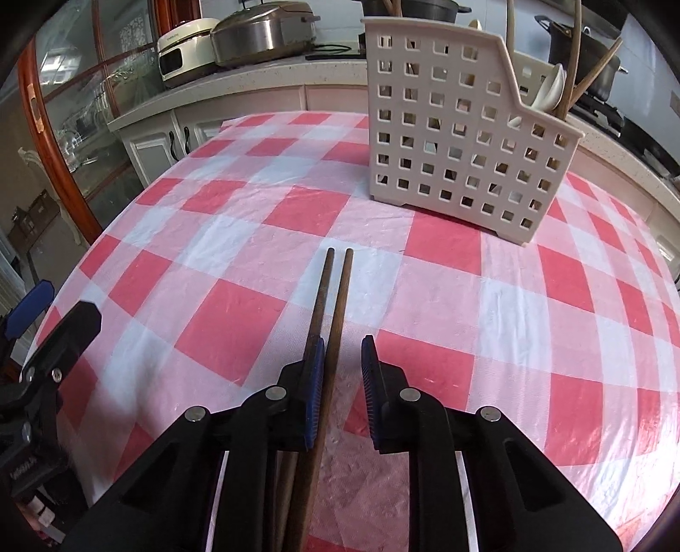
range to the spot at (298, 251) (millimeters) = 181
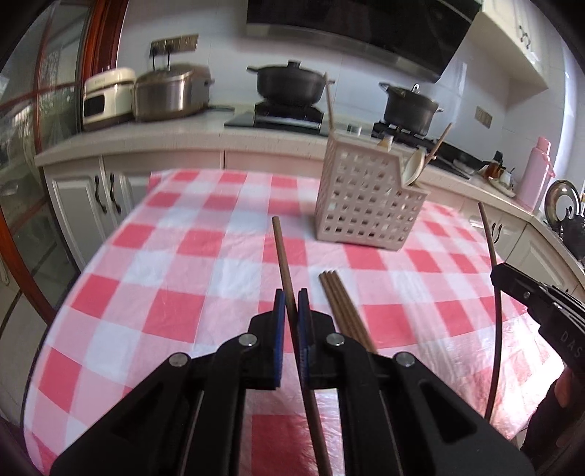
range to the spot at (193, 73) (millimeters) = 542
